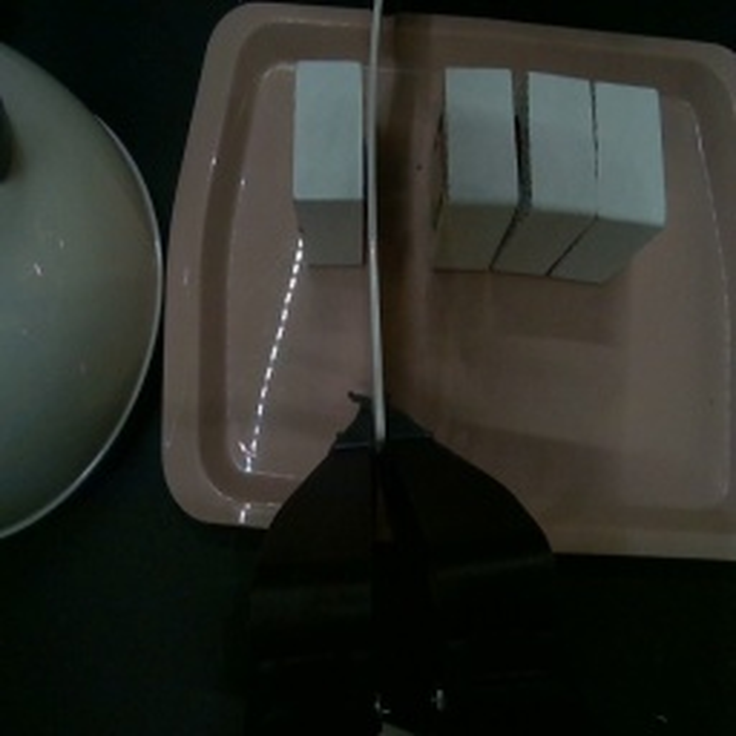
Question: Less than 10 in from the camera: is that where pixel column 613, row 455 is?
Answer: Yes

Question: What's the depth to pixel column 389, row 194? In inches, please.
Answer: About 6.7 in

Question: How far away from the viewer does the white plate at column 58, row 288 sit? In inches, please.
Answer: About 4.7 in

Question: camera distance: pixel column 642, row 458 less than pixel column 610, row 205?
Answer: No

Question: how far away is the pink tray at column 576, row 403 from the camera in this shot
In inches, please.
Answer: About 6.5 in

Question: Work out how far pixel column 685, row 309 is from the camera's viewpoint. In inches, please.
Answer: About 6.7 in

